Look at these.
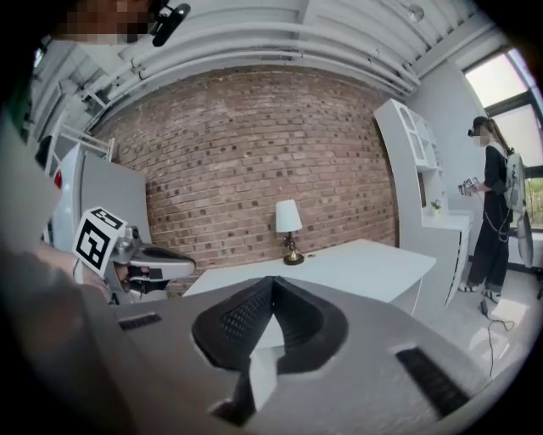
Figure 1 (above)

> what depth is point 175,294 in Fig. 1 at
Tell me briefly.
Its depth is about 77.0 cm.
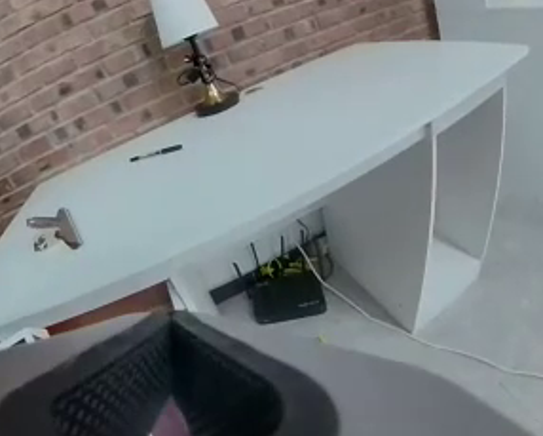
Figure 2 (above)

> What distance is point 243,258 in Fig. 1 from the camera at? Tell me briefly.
83.8 cm from the camera.
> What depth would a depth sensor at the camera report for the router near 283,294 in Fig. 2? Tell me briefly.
About 109.8 cm from the camera.
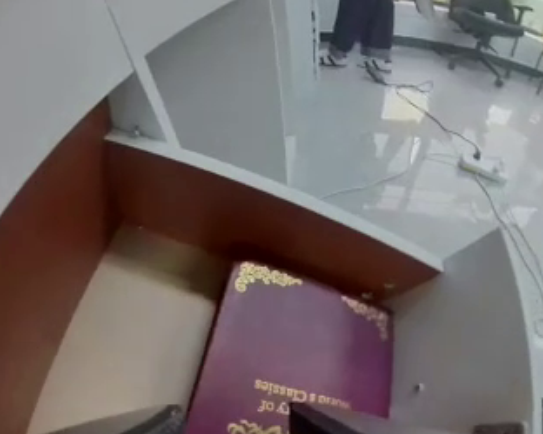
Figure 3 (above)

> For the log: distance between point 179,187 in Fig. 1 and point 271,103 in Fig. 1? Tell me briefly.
It comes to 97.0 cm.
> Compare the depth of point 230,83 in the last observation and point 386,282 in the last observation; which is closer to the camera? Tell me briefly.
It's point 386,282 in the last observation.
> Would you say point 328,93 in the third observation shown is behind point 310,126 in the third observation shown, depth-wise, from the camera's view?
Yes.
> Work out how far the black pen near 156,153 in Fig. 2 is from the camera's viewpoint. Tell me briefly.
Around 57.7 cm.
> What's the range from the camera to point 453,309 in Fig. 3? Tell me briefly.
About 17.6 cm from the camera.
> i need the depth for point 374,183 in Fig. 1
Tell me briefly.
Maybe 96.4 cm.
